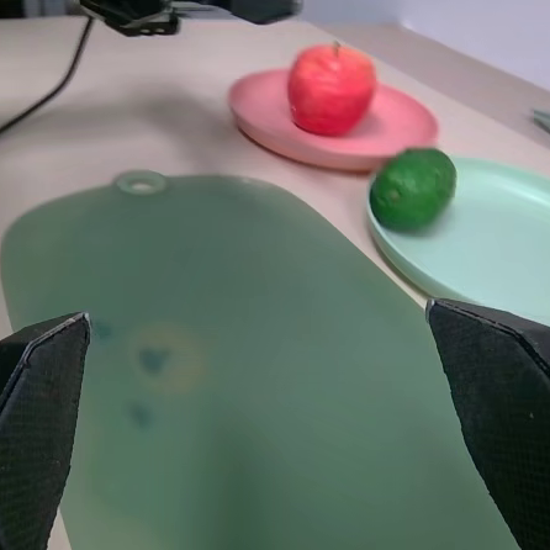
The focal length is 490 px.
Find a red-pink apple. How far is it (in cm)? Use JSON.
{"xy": [332, 86], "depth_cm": 41.2}
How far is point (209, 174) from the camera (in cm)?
37.6
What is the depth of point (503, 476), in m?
0.075
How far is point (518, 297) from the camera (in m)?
0.297
